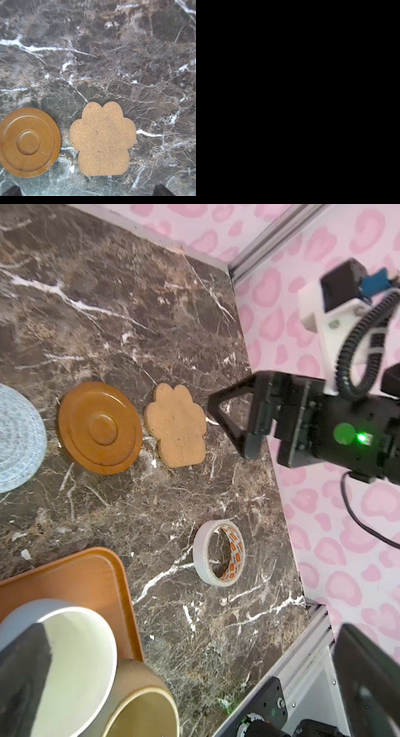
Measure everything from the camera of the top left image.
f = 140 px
| left/right shift for the paw coaster at [102, 138] | 1.2 inches right |
| forward distance from the fingertips along the approach axis to the paw coaster at [102, 138] | 5.3 inches |
